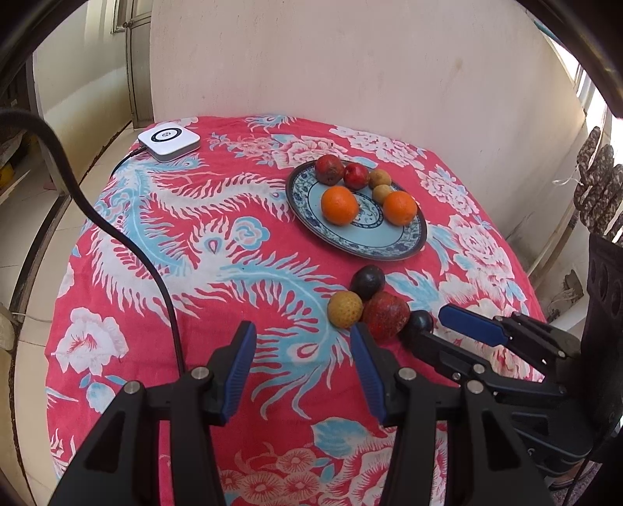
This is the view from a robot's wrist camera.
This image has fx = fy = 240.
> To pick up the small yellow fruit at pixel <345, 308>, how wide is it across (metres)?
0.023 metres
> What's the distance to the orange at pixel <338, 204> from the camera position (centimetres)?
18.9 centimetres
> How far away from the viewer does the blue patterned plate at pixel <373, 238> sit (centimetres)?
21.0 centimetres
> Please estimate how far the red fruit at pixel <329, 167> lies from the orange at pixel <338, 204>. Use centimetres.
5.7 centimetres
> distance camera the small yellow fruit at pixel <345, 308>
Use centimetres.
14.4 centimetres
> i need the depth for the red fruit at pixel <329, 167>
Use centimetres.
22.1 centimetres
